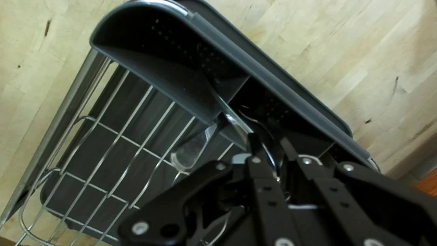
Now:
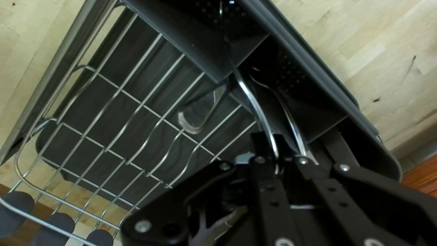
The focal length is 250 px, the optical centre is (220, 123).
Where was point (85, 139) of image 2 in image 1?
[88, 186]
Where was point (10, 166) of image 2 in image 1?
[15, 219]
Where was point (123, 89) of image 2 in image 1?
[122, 134]
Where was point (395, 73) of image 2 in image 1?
[382, 94]
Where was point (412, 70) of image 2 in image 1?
[397, 90]
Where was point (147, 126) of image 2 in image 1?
[148, 168]
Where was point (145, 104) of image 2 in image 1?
[144, 146]
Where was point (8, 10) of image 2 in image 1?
[14, 72]
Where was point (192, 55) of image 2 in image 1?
[181, 101]
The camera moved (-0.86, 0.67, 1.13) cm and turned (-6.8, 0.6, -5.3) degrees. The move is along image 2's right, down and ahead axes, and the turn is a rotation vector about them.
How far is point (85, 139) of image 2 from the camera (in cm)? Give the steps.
Match in image 1: (88, 186)
Lens distortion: small
Without the rotation = (88, 186) rotated by (6.8, -0.6, 5.3) degrees = (83, 143)
Disparity in y = 143 - 139 = 4 px, too small to triangulate
Depth by eye ≈ 34.0 cm
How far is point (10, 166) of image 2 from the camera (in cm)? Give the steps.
Match in image 1: (15, 219)
Lens distortion: small
Without the rotation = (15, 219) rotated by (6.8, -0.6, 5.3) degrees = (11, 168)
Disparity in y = 168 - 166 = 2 px, too small to triangulate
Depth by eye ≈ 43.0 cm
